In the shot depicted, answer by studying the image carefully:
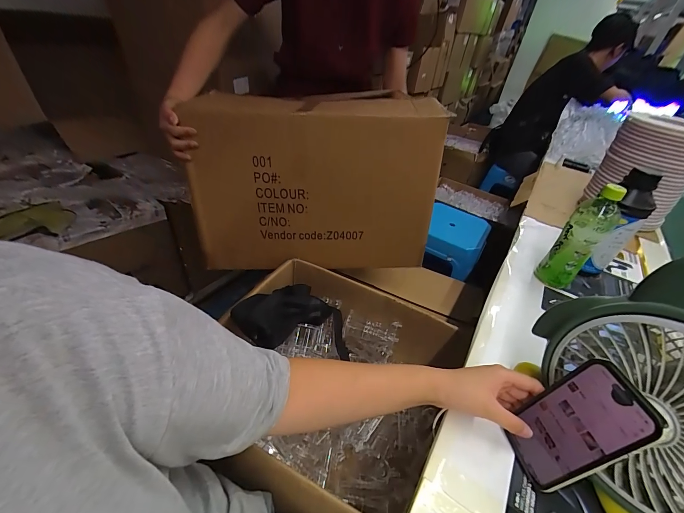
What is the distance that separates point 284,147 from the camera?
0.740 metres

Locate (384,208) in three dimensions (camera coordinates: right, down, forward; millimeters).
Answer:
(132, -152, 976)

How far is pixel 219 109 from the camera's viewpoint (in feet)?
2.185

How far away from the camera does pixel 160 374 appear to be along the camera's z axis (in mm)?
213

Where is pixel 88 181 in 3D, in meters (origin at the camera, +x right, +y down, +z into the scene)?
(-0.948, -0.282, 1.151)

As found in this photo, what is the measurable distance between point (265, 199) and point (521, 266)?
1.926ft

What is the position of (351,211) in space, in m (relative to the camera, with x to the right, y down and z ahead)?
(0.031, -0.146, 0.999)

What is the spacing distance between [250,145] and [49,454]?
0.672m

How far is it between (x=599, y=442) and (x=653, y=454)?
0.151 feet

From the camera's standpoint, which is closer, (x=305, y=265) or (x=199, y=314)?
(x=199, y=314)

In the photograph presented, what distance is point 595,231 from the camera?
526mm

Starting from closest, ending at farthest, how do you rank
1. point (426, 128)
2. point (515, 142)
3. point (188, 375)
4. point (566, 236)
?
1. point (188, 375)
2. point (566, 236)
3. point (426, 128)
4. point (515, 142)

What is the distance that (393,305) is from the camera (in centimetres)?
72.4

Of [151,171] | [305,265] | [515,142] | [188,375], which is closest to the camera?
[188,375]

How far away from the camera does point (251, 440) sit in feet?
1.075

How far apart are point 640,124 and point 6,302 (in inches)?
45.18

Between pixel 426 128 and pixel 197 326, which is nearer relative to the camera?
pixel 197 326

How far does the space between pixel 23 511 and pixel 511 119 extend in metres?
2.036

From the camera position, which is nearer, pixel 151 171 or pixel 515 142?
pixel 151 171

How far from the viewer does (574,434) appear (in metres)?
0.313

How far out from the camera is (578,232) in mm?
540

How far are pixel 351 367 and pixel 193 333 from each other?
199 millimetres

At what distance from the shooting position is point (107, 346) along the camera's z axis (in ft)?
0.585
